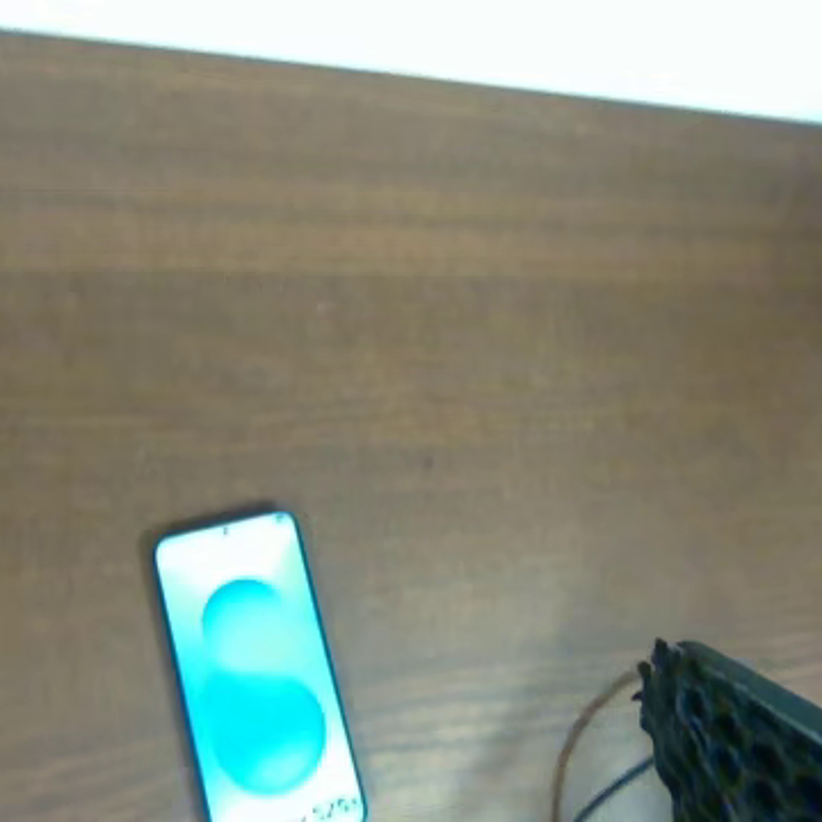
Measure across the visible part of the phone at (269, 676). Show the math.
Actual span ≈ 7.4 cm
Edge pixels: (183, 696), (330, 662)
Span in the image = √((330 - 183)² + (696 - 662)²) = 151 px
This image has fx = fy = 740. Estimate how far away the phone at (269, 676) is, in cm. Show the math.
Distance from the camera = focal length · actual span / span in the image = 740 · 7.4 / 151 = 36.3 cm
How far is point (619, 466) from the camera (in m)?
0.467
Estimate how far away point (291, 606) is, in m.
0.375
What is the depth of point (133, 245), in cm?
41.0
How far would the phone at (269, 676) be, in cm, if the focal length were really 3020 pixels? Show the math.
Distance from the camera = focal length · actual span / span in the image = 3020 · 7.4 / 151 = 148.0 cm
